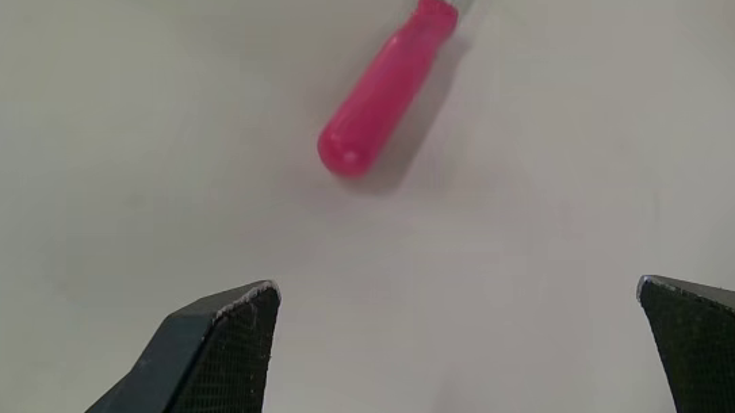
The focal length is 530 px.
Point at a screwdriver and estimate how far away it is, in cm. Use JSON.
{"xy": [385, 90], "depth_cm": 19.2}
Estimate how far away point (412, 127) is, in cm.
20.5
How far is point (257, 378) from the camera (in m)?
0.089
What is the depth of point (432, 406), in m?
0.172
